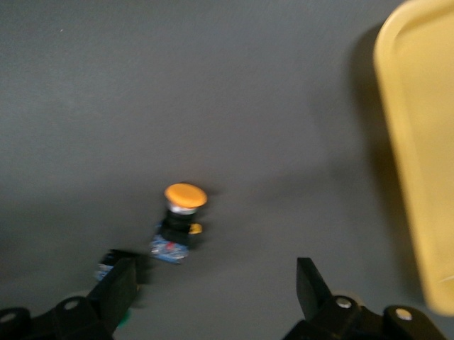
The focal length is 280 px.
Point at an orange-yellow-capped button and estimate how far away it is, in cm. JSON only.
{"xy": [188, 196], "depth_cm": 27.4}
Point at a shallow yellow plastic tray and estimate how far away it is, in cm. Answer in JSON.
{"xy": [413, 57], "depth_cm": 25.6}
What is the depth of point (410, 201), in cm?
26.8
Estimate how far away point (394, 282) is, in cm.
33.1
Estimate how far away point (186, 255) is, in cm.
31.6
